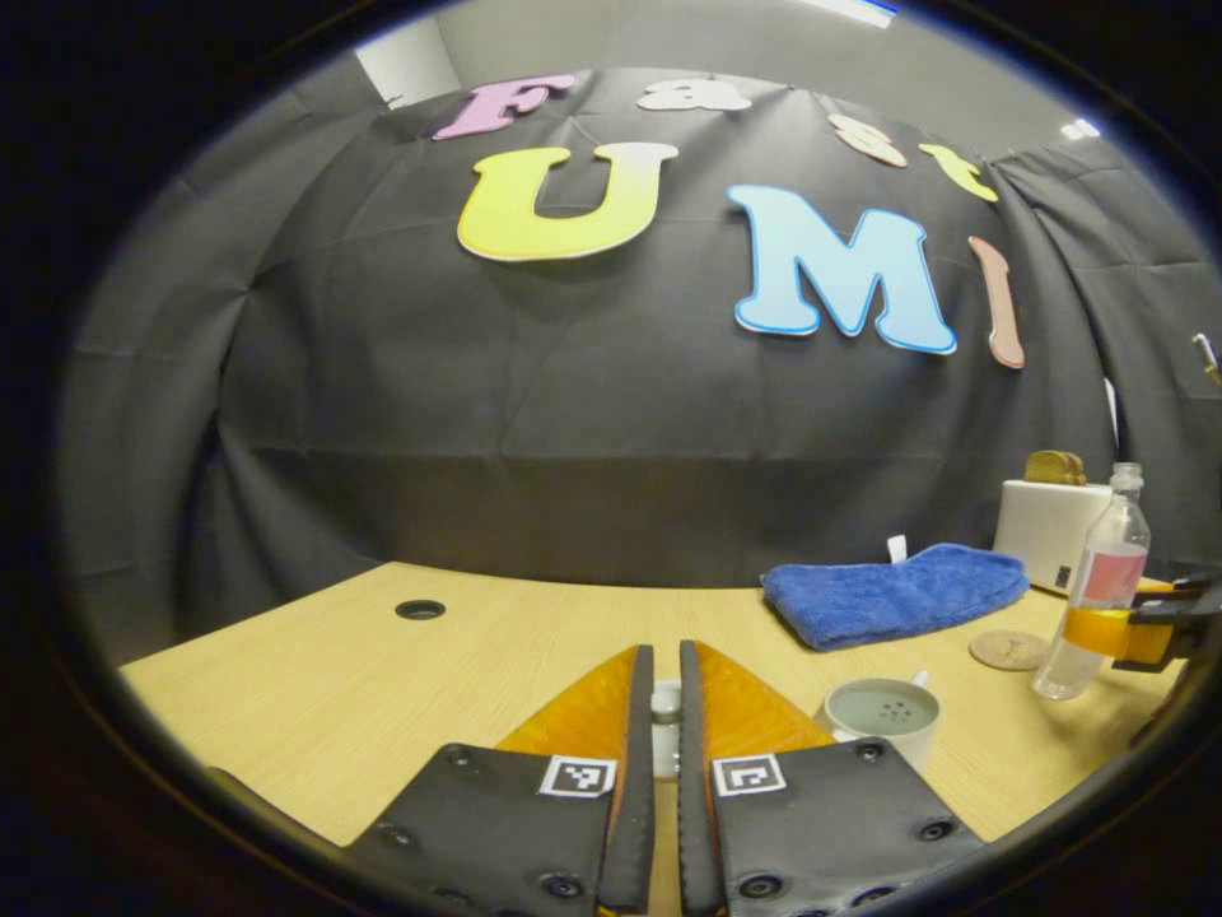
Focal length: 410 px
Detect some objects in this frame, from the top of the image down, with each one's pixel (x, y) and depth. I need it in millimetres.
- yellow letter U: [498, 220], 481 mm
- blue letter M: [788, 236], 525 mm
- blue towel: [830, 608], 364 mm

